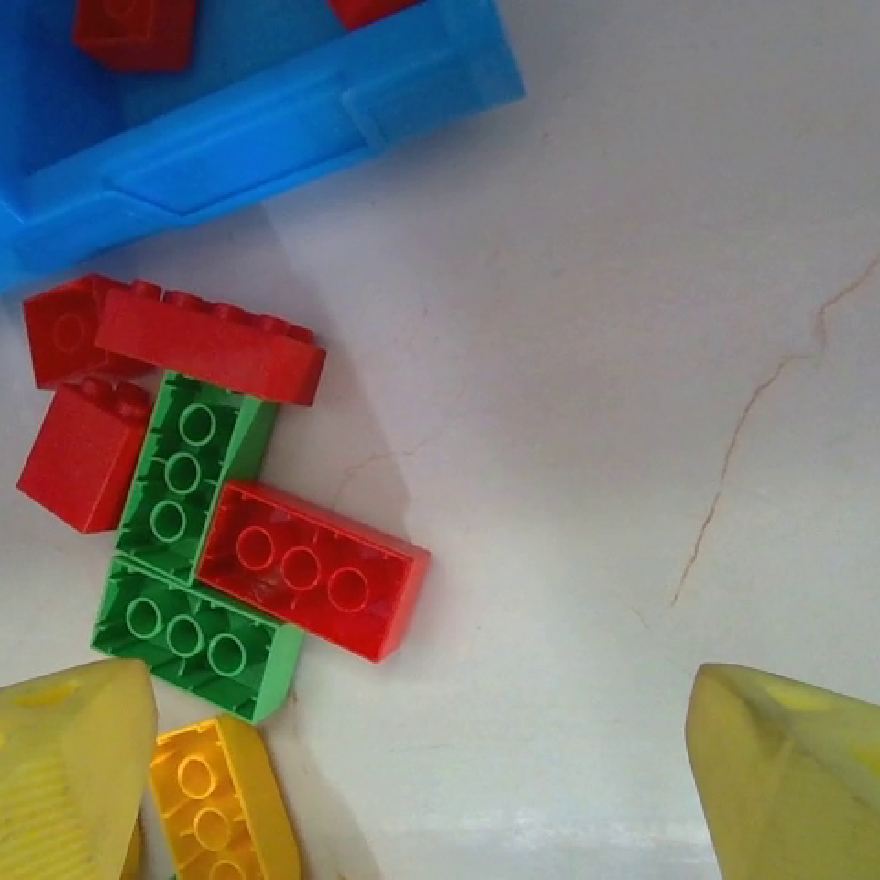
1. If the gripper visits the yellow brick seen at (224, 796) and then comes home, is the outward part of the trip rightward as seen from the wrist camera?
no
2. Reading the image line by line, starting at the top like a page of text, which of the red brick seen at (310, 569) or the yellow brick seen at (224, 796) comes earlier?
the red brick
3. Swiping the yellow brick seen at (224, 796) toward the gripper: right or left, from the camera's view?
right
